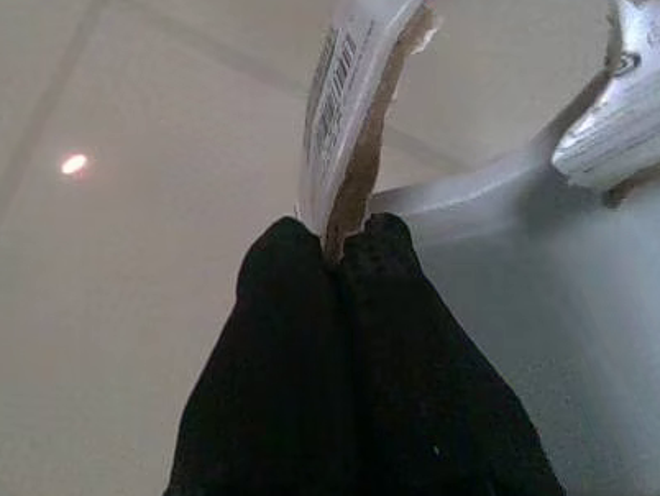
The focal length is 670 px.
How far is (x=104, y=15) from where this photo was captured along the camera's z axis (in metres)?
0.724

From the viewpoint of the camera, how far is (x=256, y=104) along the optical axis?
661 mm

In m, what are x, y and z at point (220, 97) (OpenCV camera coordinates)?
(-0.112, -0.154, 0.674)

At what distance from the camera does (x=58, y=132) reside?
742 millimetres

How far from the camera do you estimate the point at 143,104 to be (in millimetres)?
705

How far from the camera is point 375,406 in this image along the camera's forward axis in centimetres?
6.5

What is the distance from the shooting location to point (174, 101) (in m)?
0.692

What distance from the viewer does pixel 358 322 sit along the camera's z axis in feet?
0.234

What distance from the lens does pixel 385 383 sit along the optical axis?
0.218 feet

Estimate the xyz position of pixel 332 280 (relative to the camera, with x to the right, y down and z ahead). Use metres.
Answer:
(0.000, 0.004, 0.079)

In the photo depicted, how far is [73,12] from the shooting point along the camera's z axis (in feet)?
2.417

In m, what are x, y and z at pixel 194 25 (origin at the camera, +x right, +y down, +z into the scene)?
(-0.143, -0.235, 0.685)
